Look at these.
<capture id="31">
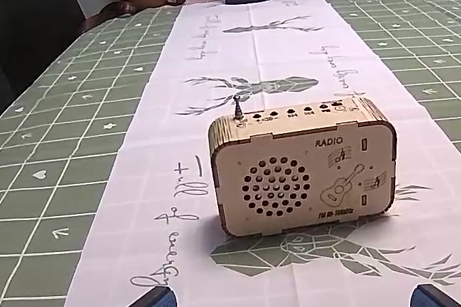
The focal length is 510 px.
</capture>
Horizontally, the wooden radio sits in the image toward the right.
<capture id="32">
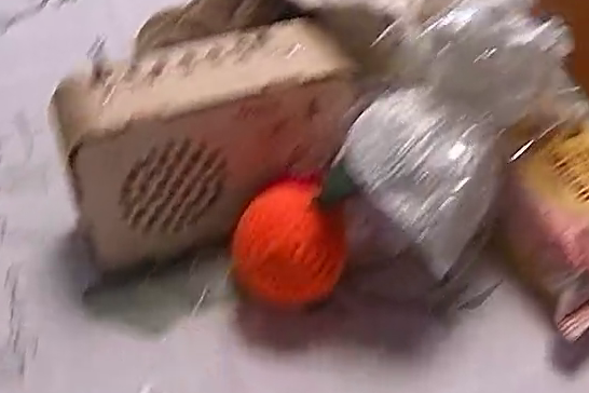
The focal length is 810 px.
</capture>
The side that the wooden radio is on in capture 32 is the left.
